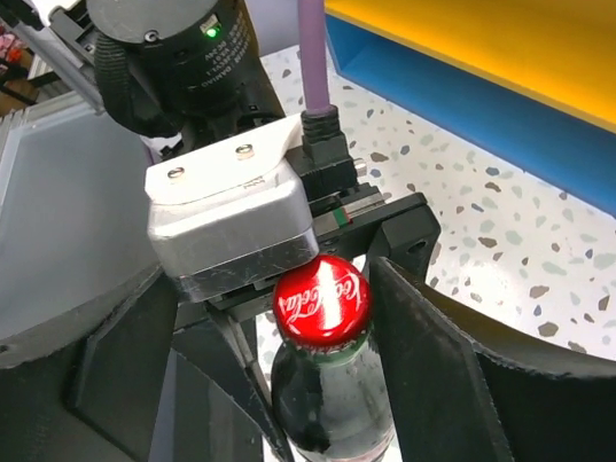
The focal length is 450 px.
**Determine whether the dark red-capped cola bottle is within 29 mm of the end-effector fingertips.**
no

